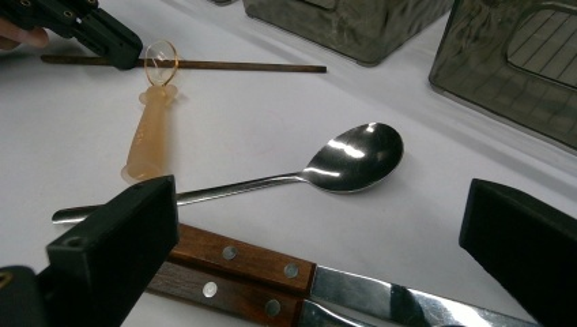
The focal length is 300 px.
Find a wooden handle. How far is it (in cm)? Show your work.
Location: (204, 250)
Edge pixels: (238, 275), (247, 244)
Size in pixels = √((247 − 238)² + (275 − 244)²) = 32 px
Physical size ≈ 1.3 cm
Depth = focal length × physical size ÷ size in pixels = 300 × 1.3 ÷ 32 = 12.2 cm
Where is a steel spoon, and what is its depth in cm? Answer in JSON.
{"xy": [359, 157], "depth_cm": 14.2}
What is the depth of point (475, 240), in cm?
8.1
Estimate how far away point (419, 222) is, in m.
0.137
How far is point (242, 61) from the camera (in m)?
0.233
